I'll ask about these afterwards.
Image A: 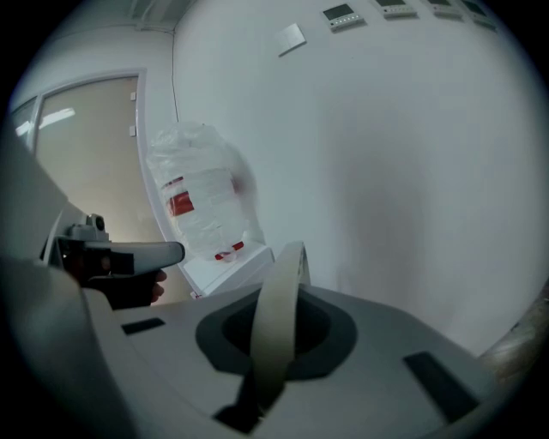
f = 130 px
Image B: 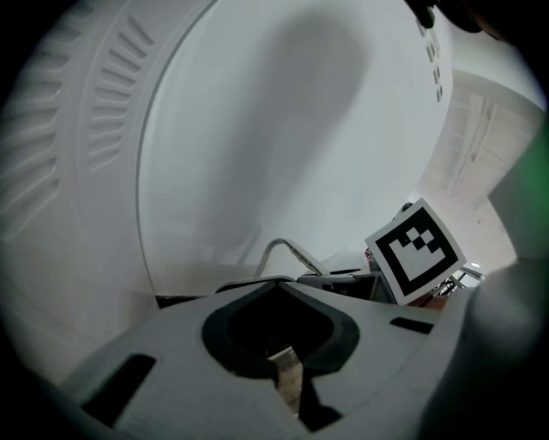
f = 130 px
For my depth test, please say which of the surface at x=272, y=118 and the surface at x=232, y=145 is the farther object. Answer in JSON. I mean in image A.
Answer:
{"answer": "surface at x=232, y=145"}
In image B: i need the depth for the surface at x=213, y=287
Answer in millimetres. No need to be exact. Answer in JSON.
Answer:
{"answer_mm": 385}
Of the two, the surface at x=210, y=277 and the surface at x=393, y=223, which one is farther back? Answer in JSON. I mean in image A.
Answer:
{"answer": "surface at x=210, y=277"}
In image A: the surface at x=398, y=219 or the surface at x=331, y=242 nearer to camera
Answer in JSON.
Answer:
{"answer": "surface at x=398, y=219"}
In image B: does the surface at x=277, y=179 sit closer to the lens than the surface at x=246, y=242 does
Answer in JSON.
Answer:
{"answer": true}
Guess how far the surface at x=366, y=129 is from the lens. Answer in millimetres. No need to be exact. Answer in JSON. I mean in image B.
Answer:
{"answer_mm": 231}
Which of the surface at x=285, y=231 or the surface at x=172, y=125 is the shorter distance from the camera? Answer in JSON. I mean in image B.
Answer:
{"answer": "surface at x=172, y=125"}
